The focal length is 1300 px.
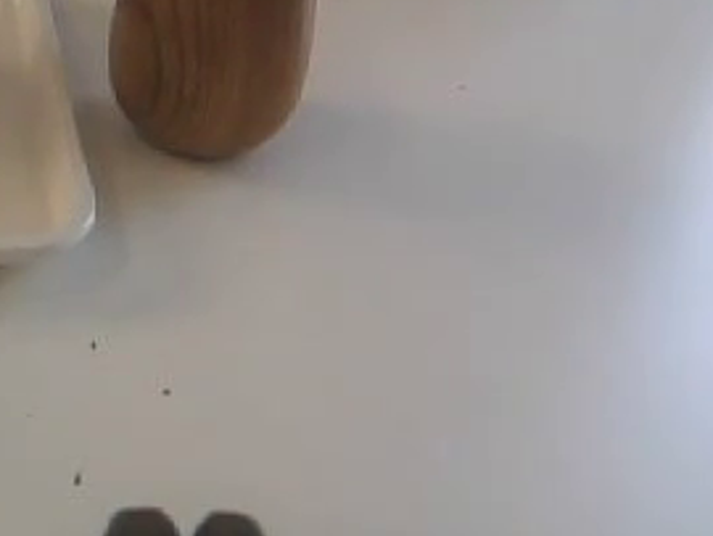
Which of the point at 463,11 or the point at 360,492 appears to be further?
the point at 463,11

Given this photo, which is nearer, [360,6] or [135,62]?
[135,62]

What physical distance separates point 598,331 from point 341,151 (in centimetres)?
13.2

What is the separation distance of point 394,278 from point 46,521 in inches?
6.73

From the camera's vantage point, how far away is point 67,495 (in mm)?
337

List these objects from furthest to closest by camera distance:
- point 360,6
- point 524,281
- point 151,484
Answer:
point 360,6
point 524,281
point 151,484

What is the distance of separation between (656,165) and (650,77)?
9.2 cm

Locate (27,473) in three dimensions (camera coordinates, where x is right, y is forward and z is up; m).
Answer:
(-0.088, 0.340, -0.055)

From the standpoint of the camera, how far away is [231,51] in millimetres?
462

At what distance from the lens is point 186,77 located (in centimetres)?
46.7

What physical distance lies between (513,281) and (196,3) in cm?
14.8

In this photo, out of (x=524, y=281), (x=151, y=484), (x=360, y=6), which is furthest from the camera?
(x=360, y=6)

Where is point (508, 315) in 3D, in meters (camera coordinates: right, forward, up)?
(0.051, 0.452, -0.016)

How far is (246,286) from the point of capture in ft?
1.43

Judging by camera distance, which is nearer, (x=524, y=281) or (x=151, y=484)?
(x=151, y=484)

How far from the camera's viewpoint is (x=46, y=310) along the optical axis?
1.316ft

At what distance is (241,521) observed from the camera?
1.108 feet

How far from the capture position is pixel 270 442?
372 mm

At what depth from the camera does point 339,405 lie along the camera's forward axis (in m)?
0.39

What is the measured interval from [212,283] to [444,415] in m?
0.09

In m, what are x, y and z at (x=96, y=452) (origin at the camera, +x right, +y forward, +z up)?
(-0.071, 0.353, -0.051)

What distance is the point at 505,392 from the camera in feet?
1.36

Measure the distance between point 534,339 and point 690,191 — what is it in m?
0.14
